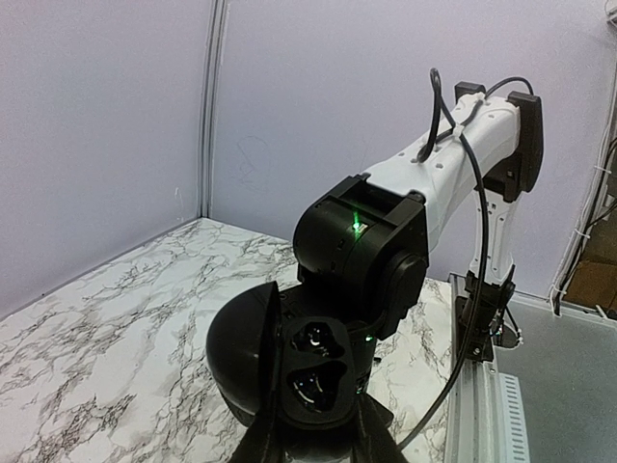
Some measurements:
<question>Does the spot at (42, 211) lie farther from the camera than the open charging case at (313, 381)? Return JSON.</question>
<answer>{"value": true}</answer>
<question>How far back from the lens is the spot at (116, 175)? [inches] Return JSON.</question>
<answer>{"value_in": 24.6}</answer>
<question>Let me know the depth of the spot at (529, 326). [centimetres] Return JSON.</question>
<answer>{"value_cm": 57.6}</answer>
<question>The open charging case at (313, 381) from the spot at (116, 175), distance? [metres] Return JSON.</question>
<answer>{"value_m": 0.721}</answer>
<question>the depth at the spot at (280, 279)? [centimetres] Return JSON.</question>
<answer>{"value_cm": 65.8}</answer>
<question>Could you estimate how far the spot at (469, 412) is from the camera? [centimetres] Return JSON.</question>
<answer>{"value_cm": 37.9}</answer>
